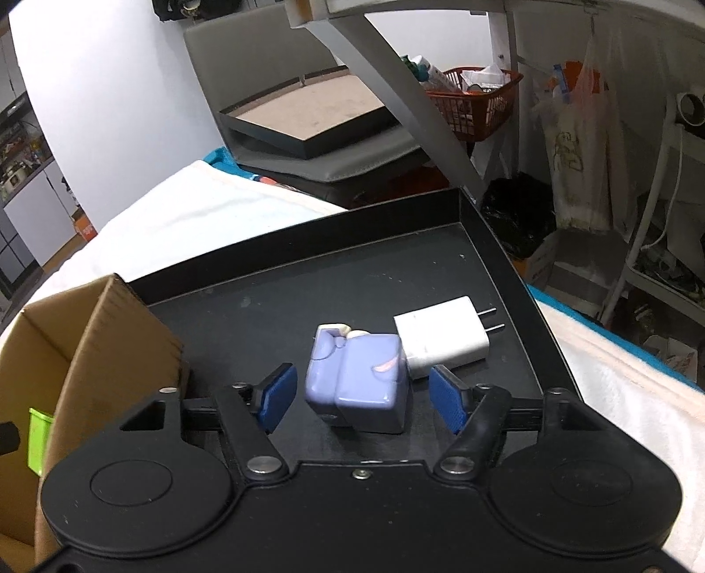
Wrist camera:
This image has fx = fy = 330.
Q: Give the depth of the point at (424, 76) relative to the camera. In meters, please.
A: 0.324m
Q: Checking: how far is the black tray seen at (308, 264) from my camera right now in meters?
A: 0.251m
